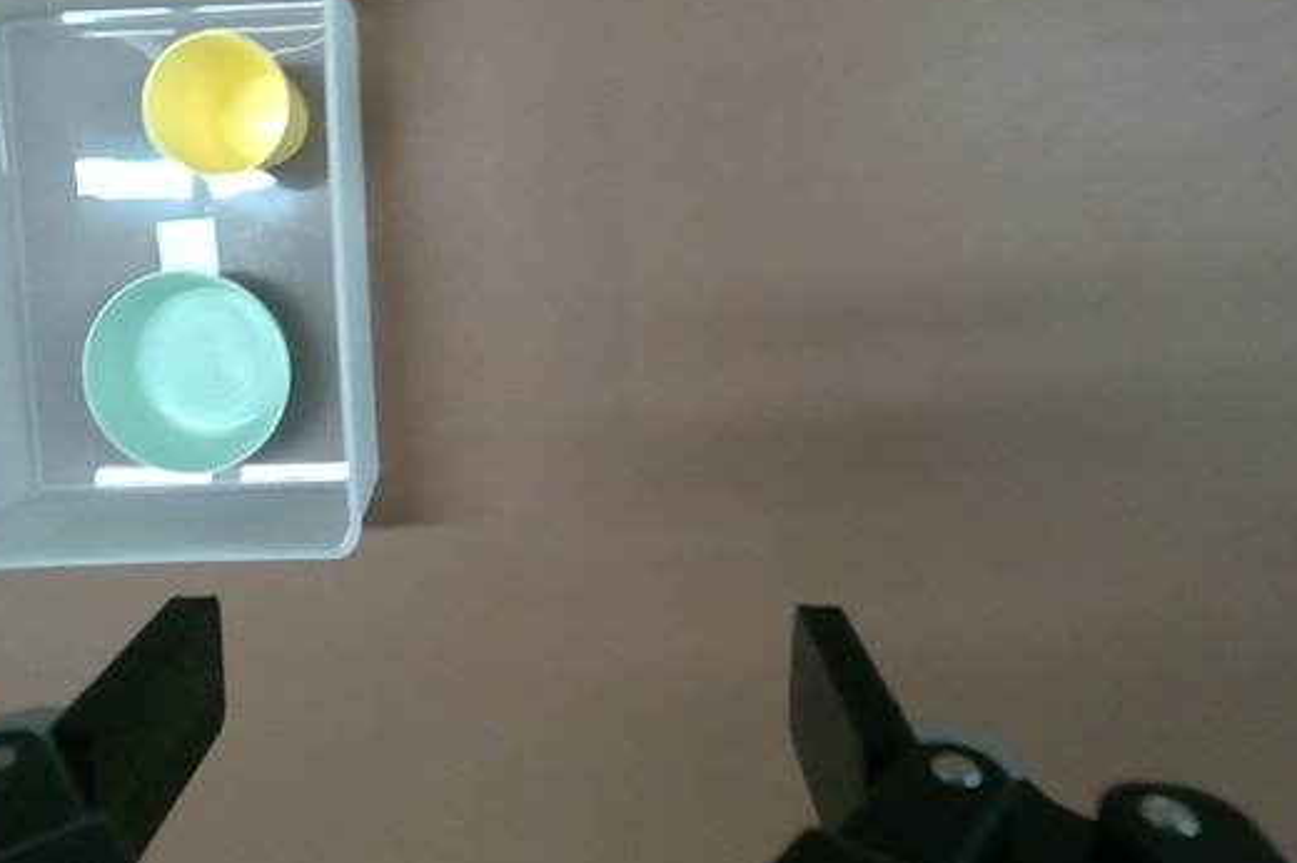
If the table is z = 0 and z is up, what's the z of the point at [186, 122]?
about 0.052m

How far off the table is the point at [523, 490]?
about 0.000m

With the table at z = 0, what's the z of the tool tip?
about 0.438m

